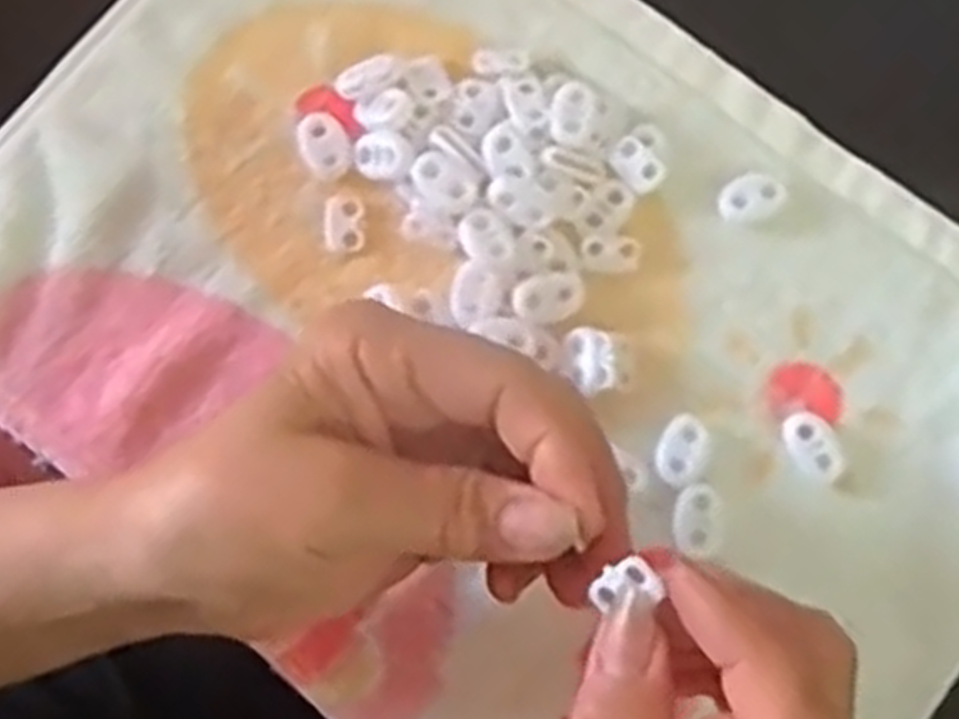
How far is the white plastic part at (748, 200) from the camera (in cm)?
39.8
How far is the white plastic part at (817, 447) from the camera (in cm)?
38.0
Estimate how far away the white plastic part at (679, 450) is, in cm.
38.1
